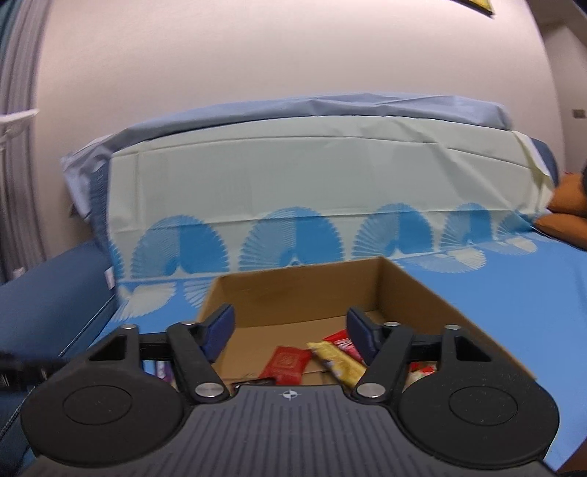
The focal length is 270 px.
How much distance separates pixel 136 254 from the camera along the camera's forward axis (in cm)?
63.8

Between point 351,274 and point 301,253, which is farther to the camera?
point 301,253

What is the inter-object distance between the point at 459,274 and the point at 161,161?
818 mm

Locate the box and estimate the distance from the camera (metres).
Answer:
(400, 293), 0.375 metres

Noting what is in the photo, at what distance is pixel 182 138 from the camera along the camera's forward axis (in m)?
0.66

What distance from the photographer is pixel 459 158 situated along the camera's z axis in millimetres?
745

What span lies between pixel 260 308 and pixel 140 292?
15.51 inches

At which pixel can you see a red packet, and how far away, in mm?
[288,361], 337 mm

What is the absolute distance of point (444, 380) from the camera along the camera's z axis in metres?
0.06

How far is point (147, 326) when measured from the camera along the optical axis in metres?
0.51

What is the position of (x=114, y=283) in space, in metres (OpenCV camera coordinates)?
(-0.456, 0.097, 0.600)

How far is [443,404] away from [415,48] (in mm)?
1205

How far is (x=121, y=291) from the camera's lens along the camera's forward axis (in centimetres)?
62.0

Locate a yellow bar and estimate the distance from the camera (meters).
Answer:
[339, 361], 0.314 meters

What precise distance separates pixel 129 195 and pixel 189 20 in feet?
2.15

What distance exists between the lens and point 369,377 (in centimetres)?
6.2

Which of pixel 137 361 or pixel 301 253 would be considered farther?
pixel 301 253

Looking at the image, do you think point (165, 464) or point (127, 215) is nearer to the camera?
point (165, 464)

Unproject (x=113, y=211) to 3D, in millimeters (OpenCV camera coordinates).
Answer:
(-471, -92, 617)

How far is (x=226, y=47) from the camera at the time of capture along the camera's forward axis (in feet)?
2.35
